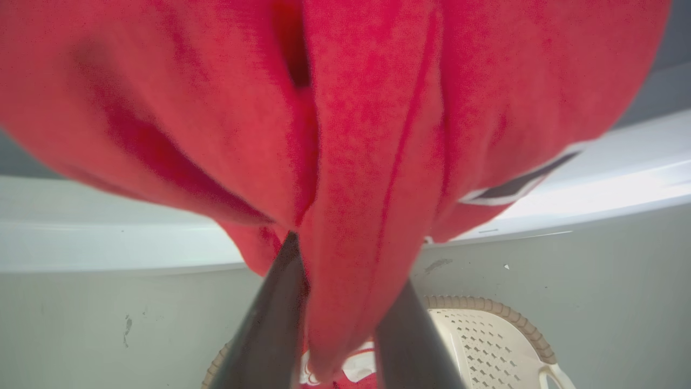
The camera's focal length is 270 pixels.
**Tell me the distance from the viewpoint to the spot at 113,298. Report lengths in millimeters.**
about 372 mm

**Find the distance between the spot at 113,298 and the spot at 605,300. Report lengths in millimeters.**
about 718 mm

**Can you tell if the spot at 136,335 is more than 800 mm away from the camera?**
no

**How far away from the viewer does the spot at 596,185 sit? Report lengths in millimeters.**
about 139 mm

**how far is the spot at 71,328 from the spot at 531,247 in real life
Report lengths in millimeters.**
about 688 mm

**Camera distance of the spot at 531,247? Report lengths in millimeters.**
about 398 mm

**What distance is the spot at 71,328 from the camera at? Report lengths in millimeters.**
about 360 mm

